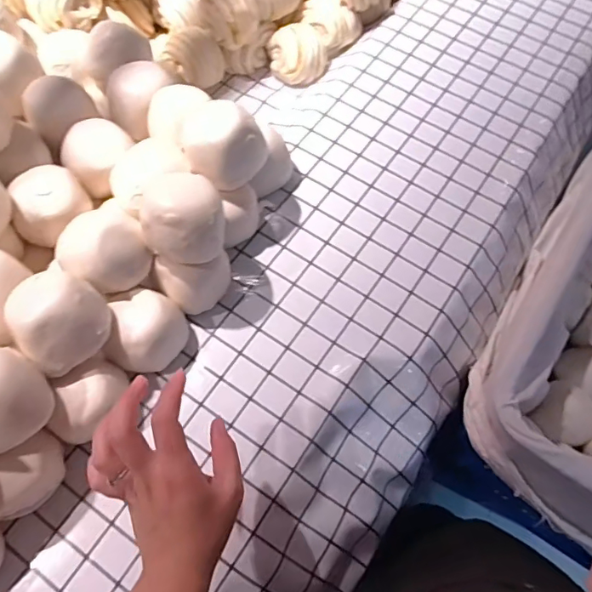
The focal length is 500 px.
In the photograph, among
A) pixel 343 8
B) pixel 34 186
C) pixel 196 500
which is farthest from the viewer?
pixel 343 8

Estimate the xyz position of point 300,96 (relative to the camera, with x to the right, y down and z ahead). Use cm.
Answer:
(0.7, -30.6, 76.6)

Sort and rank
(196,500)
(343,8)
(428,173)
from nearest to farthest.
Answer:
(196,500) → (428,173) → (343,8)

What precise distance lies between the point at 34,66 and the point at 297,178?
0.354 metres

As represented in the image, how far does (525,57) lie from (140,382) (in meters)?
0.756

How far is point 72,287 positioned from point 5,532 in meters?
0.259

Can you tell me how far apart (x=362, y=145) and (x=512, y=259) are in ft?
0.845

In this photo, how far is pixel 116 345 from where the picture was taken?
513 millimetres

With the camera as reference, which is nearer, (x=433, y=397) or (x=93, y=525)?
(x=93, y=525)

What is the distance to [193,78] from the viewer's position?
30.20 inches

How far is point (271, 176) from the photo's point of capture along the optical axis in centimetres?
63.3

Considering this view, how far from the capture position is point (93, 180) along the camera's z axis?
1.930 ft

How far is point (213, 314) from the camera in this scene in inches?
23.34

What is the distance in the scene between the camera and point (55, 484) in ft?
1.641

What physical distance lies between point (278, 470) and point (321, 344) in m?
0.145

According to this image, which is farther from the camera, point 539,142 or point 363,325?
point 539,142

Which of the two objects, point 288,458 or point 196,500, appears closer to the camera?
point 196,500

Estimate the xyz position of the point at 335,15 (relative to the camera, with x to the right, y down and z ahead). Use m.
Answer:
(0.062, -0.441, 0.786)

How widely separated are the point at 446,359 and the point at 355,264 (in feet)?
0.516

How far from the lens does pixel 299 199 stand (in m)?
0.658

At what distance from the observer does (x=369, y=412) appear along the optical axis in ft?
1.869

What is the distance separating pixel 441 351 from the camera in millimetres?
590

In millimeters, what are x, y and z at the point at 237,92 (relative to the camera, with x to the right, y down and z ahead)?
(-94, -328, 805)
